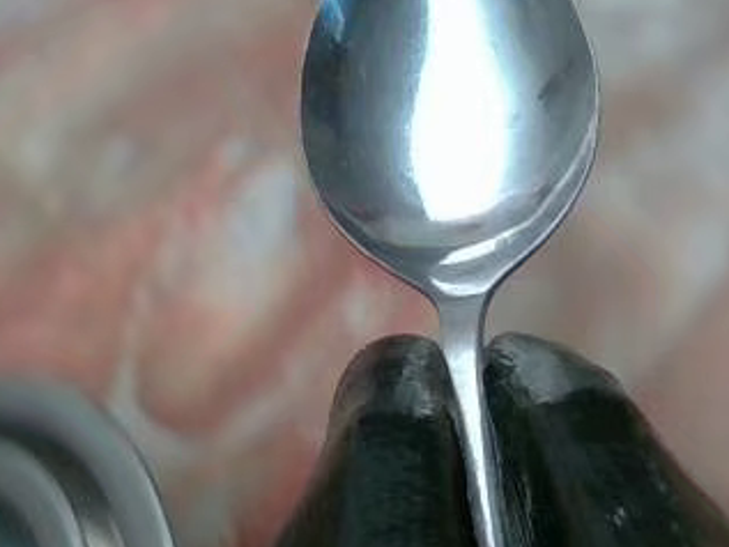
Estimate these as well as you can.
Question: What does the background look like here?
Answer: It is an out-of-focus, mottled surface in pink, red, grey and white tones.

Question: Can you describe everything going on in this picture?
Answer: A shiny metal spoon is held upright by its handle between two dark gripper fingertips. Behind it is a blurry, mottled surface in pinkish, reddish and whitish tones. Part of a round, grey, metallic-looking object shows in the lower left corner.

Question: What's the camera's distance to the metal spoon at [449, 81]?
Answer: About 116 millimetres

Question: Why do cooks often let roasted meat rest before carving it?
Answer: Resting helps the meat hold on to more of its juices when it is cut.

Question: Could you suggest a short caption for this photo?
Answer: Gripper holding a shiny metal spoon

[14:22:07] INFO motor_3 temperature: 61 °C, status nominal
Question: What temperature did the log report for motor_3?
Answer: 61 °C

